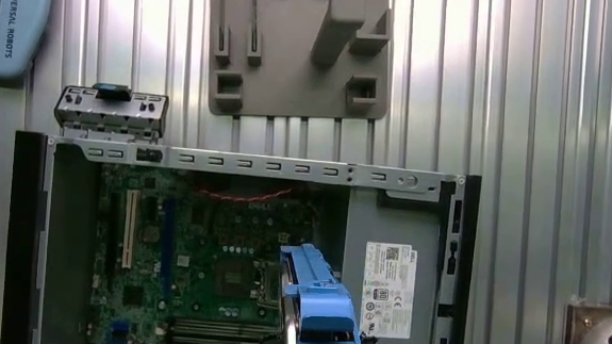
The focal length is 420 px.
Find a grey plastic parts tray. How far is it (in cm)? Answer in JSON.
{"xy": [302, 14], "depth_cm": 48.8}
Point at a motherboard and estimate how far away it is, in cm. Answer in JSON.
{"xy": [184, 304], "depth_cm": 48.2}
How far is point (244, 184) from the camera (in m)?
0.336
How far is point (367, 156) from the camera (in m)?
0.507
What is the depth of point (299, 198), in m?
0.484
